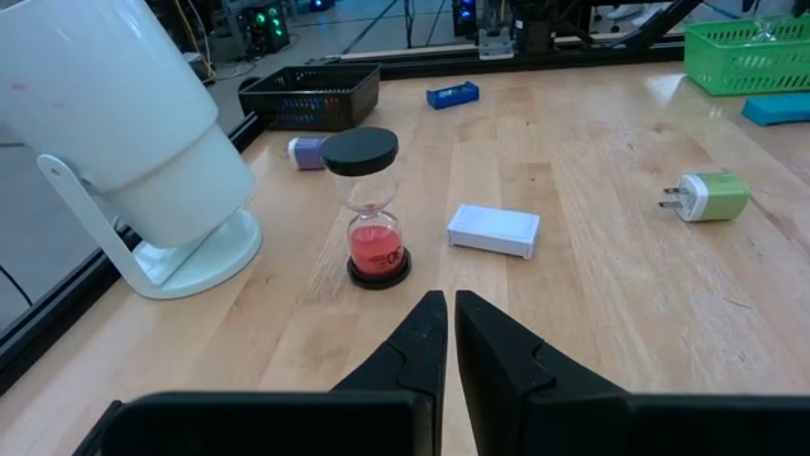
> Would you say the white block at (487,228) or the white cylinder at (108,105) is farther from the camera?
the white block
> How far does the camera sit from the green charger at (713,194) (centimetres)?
approx. 27.7 centimeters
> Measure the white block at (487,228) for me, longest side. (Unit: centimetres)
approx. 6.1 centimeters
